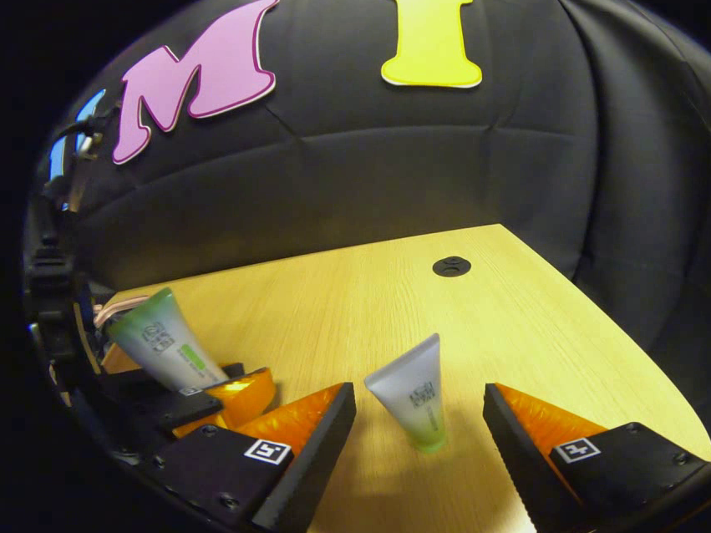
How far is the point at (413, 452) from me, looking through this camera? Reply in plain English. Approximately 5.7 in.
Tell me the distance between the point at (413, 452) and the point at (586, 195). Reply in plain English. I'd say 24.8 in.
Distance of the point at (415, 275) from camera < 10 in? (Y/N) N
